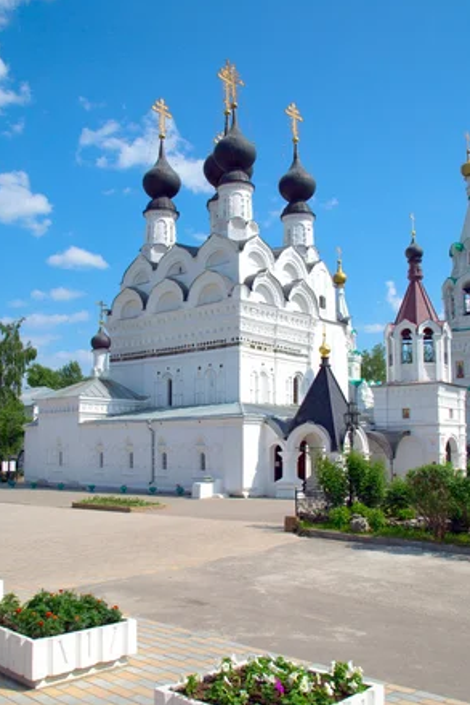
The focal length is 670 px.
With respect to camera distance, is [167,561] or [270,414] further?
[270,414]

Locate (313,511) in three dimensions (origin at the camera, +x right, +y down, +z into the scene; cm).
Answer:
(171, 346, 1447)

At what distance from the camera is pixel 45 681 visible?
5124 mm

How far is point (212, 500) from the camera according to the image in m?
23.0

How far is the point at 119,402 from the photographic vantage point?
104 ft

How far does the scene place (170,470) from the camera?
2717 cm

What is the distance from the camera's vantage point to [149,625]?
6790mm

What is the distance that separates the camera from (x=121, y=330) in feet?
112

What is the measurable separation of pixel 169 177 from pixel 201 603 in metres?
31.5

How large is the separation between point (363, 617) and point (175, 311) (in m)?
24.7

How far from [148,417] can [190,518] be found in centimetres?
1160

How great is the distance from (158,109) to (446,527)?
31.9 m

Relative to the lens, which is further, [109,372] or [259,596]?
[109,372]

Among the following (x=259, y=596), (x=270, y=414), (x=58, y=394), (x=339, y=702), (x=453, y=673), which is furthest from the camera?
(x=58, y=394)

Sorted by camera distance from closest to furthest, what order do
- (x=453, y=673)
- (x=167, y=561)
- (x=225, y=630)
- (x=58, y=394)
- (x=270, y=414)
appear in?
(x=453, y=673) → (x=225, y=630) → (x=167, y=561) → (x=270, y=414) → (x=58, y=394)

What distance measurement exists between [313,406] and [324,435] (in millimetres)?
1244

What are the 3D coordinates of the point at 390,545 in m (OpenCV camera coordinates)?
(2.81, 3.49, 12.01)

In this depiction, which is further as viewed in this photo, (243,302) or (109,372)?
(109,372)

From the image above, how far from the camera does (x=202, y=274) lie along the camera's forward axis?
98.6ft

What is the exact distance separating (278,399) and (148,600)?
21550 millimetres

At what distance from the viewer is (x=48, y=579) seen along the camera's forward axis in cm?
930

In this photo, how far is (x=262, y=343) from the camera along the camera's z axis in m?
29.1

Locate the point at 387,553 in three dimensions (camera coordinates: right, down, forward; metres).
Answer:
(2.58, 3.41, 11.24)
